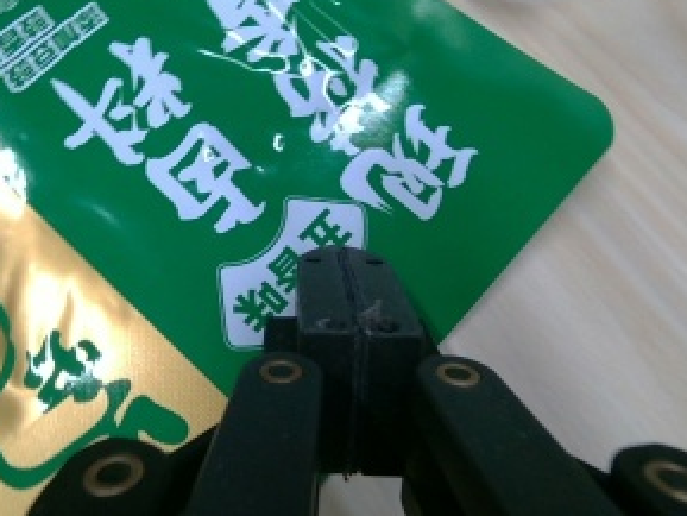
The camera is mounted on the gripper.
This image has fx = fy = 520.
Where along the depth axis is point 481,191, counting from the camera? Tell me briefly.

12.5 centimeters or so.

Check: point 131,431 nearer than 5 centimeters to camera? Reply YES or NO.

NO

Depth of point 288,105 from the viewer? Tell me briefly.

The depth is 11.7 centimeters.

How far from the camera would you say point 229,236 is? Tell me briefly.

Somewhere near 11.1 centimeters.

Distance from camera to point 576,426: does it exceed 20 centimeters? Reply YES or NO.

NO

